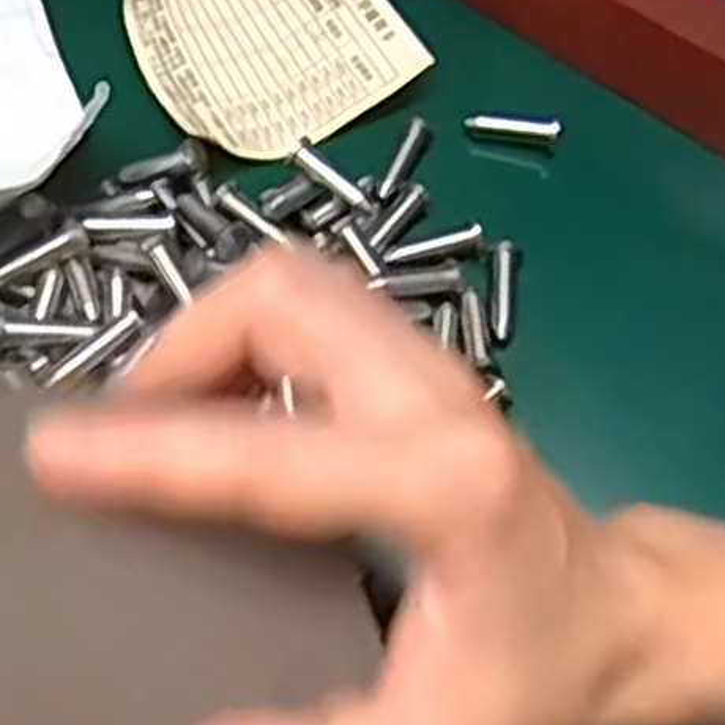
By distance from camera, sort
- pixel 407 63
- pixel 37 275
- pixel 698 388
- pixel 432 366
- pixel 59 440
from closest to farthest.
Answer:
pixel 59 440, pixel 432 366, pixel 37 275, pixel 407 63, pixel 698 388

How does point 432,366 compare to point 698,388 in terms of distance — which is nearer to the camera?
point 432,366

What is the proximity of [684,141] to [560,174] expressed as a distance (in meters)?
0.047

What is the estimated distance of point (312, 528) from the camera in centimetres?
21.7

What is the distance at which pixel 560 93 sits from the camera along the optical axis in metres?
0.418

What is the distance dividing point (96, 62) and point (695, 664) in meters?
0.264

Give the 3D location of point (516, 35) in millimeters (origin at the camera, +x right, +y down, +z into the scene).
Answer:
(54, -114, 422)

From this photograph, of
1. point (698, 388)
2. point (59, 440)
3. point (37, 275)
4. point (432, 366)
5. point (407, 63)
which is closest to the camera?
point (59, 440)

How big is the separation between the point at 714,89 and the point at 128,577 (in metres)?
0.254

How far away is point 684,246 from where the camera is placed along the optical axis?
0.422 meters

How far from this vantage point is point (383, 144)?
0.403 meters

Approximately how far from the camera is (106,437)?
215 mm

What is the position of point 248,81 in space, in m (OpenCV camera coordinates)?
(-0.038, -0.094, 0.403)

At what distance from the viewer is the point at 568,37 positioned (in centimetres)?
40.7

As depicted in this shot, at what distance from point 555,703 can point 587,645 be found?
1.2 centimetres

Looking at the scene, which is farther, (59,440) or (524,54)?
(524,54)

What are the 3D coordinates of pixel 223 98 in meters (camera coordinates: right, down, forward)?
(-0.046, -0.087, 0.398)

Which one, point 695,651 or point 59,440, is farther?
point 695,651

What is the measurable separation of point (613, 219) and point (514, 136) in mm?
61

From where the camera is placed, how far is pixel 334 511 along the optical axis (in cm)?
21.6

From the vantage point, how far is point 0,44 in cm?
39.2

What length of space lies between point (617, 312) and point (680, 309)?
0.079 ft

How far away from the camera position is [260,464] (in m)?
0.213
